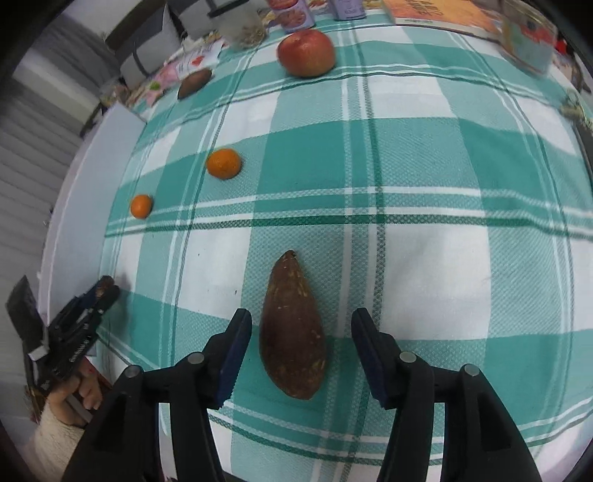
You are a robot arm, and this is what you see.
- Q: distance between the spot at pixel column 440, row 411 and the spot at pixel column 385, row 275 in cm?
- ~10.3 cm
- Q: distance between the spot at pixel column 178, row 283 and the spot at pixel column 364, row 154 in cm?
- ~20.2 cm
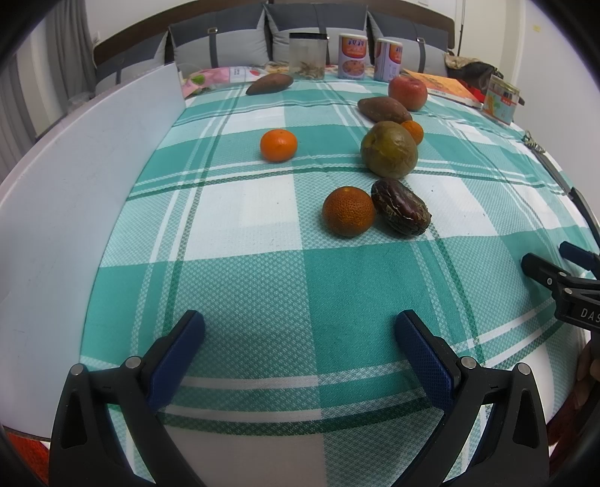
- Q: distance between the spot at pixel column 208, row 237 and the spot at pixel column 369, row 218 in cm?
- ~10.3 cm
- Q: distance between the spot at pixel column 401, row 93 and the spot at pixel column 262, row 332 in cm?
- ~37.8 cm
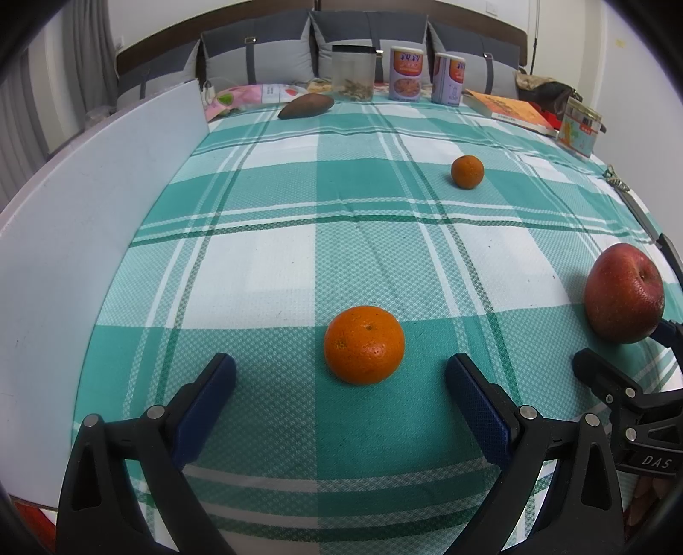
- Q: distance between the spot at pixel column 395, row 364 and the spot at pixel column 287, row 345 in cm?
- ~5.1 cm
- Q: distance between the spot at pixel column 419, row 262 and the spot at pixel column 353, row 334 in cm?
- ~7.5 cm
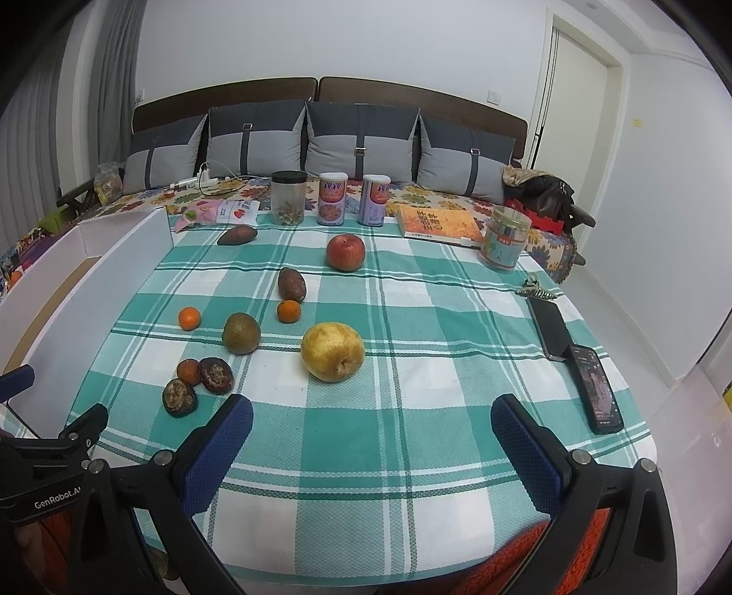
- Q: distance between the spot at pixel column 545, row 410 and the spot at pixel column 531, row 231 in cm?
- ~110.6 cm
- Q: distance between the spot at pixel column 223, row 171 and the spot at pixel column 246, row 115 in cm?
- ~32.6 cm
